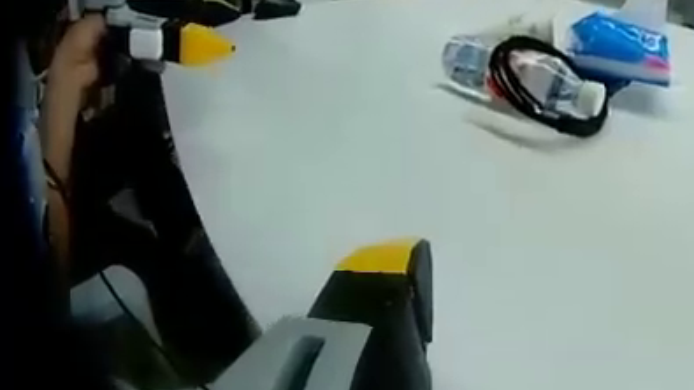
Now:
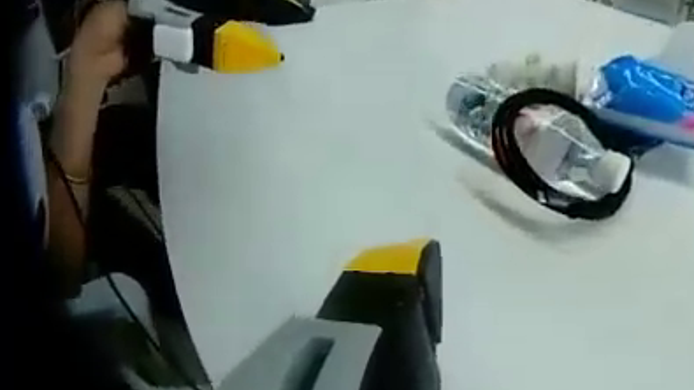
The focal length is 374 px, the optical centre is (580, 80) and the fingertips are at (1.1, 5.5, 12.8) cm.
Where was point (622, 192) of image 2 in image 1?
[601, 116]
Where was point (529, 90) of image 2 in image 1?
[516, 37]
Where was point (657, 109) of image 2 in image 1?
[623, 53]
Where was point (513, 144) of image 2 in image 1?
[510, 74]
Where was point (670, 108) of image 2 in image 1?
[633, 51]
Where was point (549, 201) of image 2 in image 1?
[542, 112]
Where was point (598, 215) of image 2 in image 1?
[583, 132]
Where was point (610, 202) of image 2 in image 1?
[592, 123]
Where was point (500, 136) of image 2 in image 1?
[497, 71]
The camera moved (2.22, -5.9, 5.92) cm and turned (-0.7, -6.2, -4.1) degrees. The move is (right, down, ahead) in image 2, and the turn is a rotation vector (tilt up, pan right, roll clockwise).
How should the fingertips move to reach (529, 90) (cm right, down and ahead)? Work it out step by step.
Match in image 1: (516, 37)
Lens distortion: small
Without the rotation = (516, 37) rotated by (0.7, 6.2, 4.1) degrees = (560, 30)
Shift in y = 30 − 90 = -60 px
Pixels from centre = 30 − 80 = -50 px
Depth = (focal length × move down − pixels from centre × move ahead) ÷ shift = (374 × (-5.9) − (-50) × 5.92) ÷ (-60) = (-2206.6 − (-296)) ÷ (-60) = -1910.6 ÷ (-60) = 31.8 cm
Right of the camera = (x − centre x) × depth ÷ focal length = (529 − 580) × 31.8 ÷ 374 = -4.3 cm
Down from the camera = (y − centre y) × depth ÷ focal length = (90 − 80) × 31.8 ÷ 374 = 0.9 cm
Offset = (right, down, depth) − fingertips = (-4.3, 0.9, 31.8) − (1.1, 5.5, 12.8) = (-5.4, -4.6, 19.0) cm
Would the fingertips close on that exact spot? no
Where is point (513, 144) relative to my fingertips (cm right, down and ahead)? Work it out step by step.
Match in image 1: (510, 74)
Lens distortion: small
Without the rotation = (510, 74) rotated by (0.7, 6.2, 4.1) degrees = (552, 66)
Shift in y = 66 − 144 = -78 px
Pixels from centre = 66 − 80 = -14 px
Depth = (focal length × move down − pixels from centre × move ahead) ÷ shift = (374 × (-5.9) − (-14) × 5.92) ÷ (-78) = (-2206.6 − (-82.88)) ÷ (-78) = -2123.72 ÷ (-78) = 27.2 cm
Right of the camera ≈ -5.0 cm
Down from the camera ≈ 4.8 cm
Offset = (right, down, depth) − fingertips = (-5.0, 4.8, 27.2) − (1.1, 5.5, 12.8) = (-6.1, -0.7, 14.4) cm
Would the fingertips close on that exact spot? no
